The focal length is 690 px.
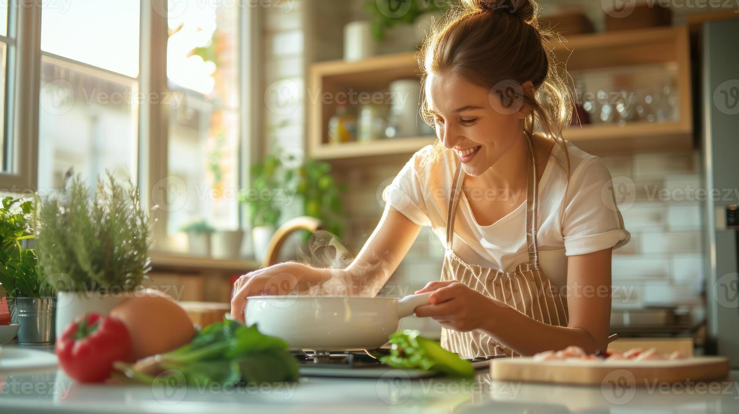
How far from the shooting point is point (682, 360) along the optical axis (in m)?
0.77

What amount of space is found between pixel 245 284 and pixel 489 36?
0.70 meters

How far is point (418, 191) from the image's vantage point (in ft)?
5.33

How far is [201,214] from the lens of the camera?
3.20 m

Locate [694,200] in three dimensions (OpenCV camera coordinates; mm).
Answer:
(1381, -30, 2941)

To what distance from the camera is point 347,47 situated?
3.35 meters

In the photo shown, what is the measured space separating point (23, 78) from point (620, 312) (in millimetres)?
2176

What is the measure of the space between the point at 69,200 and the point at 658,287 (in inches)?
105

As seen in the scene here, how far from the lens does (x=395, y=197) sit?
162cm

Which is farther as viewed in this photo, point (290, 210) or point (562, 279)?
point (290, 210)

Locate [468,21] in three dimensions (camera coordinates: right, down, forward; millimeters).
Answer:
(207, -388, 1444)

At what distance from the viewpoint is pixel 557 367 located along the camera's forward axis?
74 cm

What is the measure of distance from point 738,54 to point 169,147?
88.8 inches

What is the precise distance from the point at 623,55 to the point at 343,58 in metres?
1.47

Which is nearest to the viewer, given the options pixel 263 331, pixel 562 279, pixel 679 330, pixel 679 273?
pixel 263 331

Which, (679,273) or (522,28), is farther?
(679,273)

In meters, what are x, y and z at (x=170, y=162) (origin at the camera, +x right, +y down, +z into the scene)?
(-0.86, -0.19, 2.97)

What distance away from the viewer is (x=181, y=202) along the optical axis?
3.03m

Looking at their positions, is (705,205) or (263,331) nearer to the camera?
(263,331)

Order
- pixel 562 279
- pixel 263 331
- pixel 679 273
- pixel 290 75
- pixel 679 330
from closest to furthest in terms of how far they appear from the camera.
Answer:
pixel 263 331 < pixel 562 279 < pixel 679 330 < pixel 679 273 < pixel 290 75

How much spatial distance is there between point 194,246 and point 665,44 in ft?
7.00

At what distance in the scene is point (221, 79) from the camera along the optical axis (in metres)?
3.38

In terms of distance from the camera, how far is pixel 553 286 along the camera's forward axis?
149 centimetres
